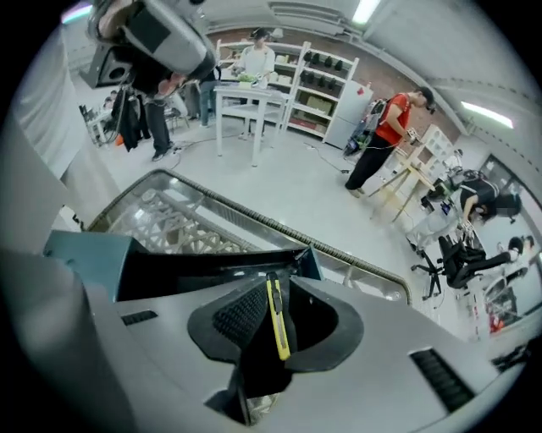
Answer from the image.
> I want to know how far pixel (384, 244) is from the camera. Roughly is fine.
around 44 in
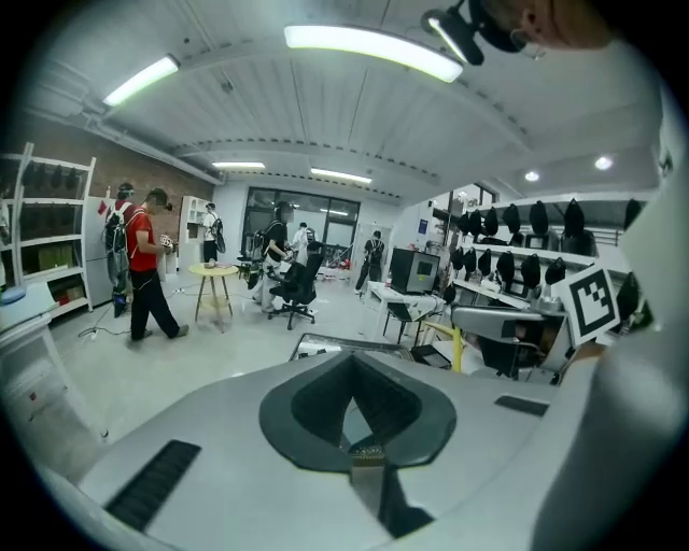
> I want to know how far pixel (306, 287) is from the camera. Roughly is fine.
around 81 in
